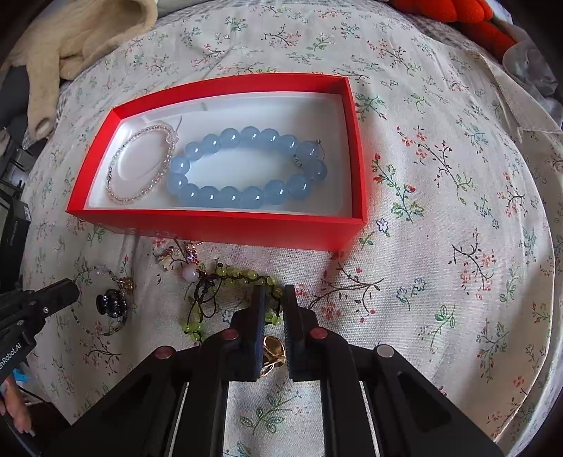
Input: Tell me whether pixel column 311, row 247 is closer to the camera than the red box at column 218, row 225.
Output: no
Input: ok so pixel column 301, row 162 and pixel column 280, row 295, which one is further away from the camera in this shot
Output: pixel column 280, row 295
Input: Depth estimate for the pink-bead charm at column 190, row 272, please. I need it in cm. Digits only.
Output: 13.4
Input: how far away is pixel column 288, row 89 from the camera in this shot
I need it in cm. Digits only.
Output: 11.1
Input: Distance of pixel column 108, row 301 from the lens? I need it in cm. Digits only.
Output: 13.2
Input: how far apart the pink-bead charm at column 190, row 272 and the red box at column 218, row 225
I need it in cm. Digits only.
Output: 5.6
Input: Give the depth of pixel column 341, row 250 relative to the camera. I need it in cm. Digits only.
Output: 12.7
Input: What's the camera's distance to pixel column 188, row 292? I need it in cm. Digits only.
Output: 13.0
